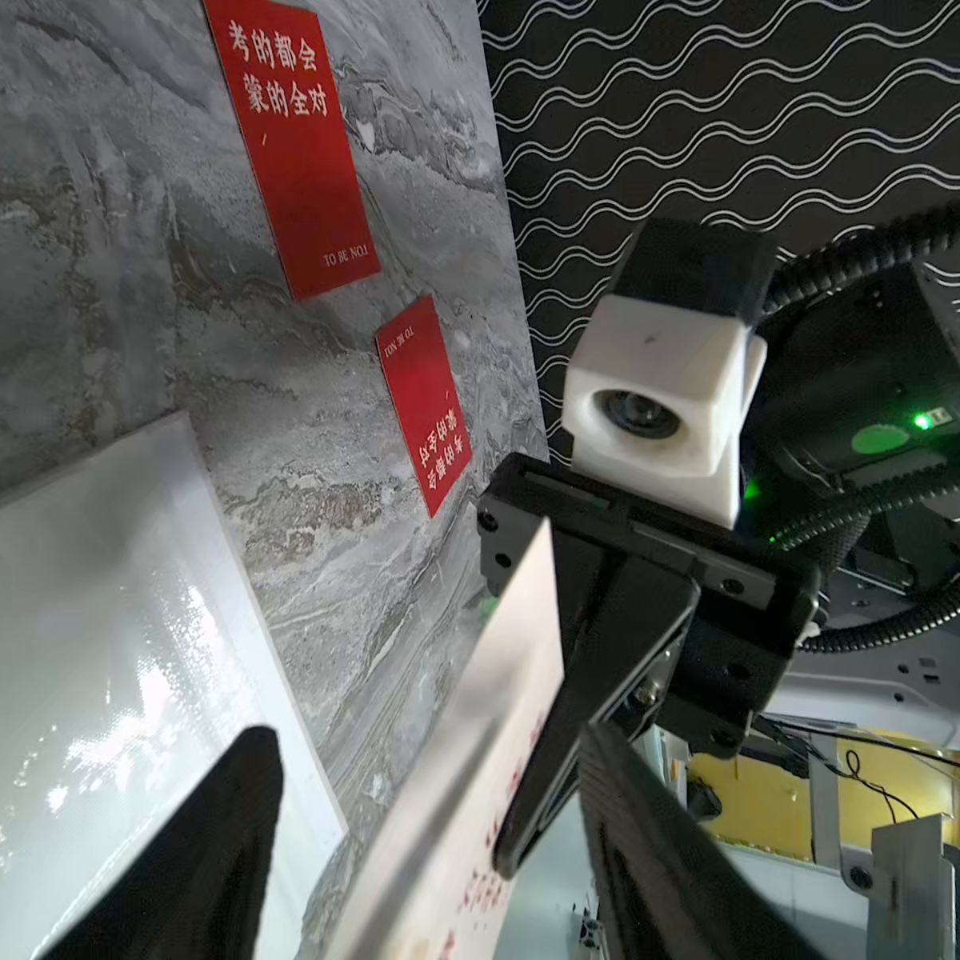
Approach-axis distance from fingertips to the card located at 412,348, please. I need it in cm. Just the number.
33.5

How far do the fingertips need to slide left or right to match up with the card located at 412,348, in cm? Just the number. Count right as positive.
-1.8

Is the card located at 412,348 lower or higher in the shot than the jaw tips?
higher

